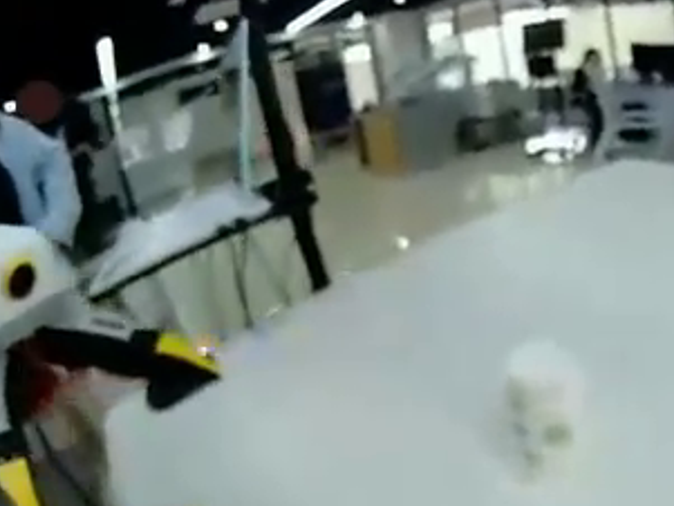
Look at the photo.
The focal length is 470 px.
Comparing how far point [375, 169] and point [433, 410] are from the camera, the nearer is point [433, 410].
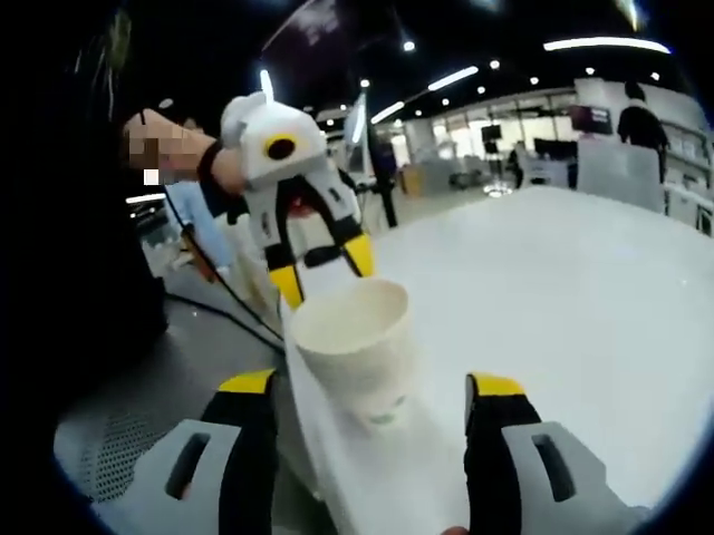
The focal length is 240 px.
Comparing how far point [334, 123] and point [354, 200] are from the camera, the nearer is point [354, 200].
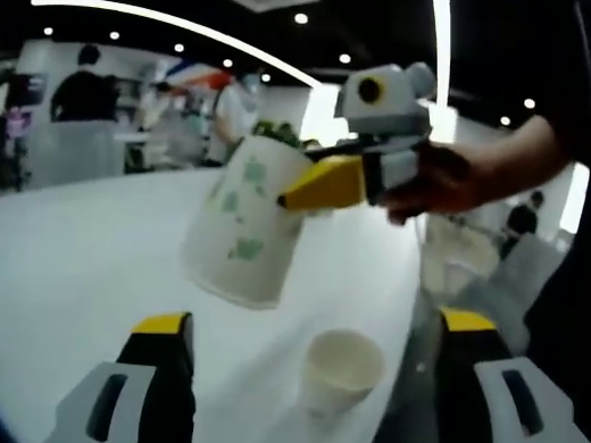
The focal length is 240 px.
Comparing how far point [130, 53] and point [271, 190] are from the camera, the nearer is point [271, 190].
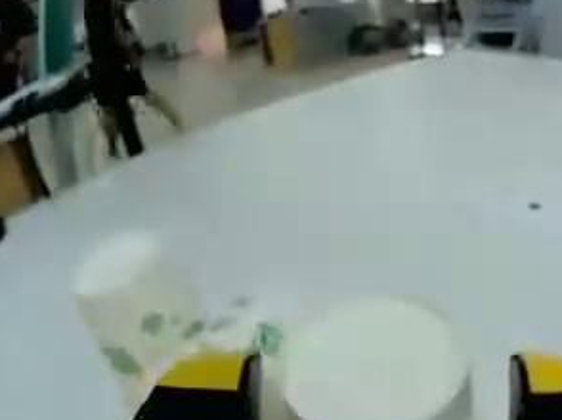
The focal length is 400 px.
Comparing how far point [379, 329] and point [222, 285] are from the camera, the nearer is point [379, 329].
